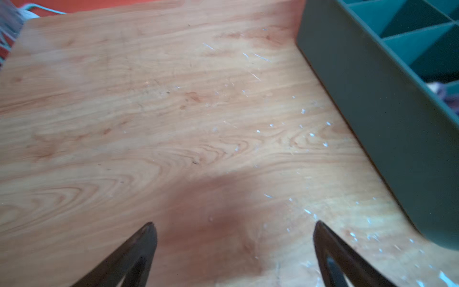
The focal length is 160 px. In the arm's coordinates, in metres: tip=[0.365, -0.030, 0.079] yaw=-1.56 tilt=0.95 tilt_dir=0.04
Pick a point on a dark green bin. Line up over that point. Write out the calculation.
Dark green bin: pixel (376, 48)
Where the gripper would land: (234, 230)
Error right in the picture ≈ 0.128 m
Error up in the picture ≈ 0.131 m
Picture right, in the arm's axes = (cos(yaw), sin(yaw)) = (cos(-1.56), sin(-1.56)) = (0.011, -1.000)
Picture up, in the arm's axes = (-sin(yaw), cos(yaw)) = (1.000, 0.011)
Move = error right × picture right + error up × picture up = 0.128 × (0.011, -1.000) + 0.131 × (1.000, 0.011) = (0.132, -0.127) m
Goal = tip + move = (0.365, -0.030) + (0.132, -0.127) = (0.497, -0.157) m
Distance to move = √(0.132² + (-0.127)²) = 0.183 m
Lined up already (within 0.02 m)? 0.183 ≥ 0.02, so no
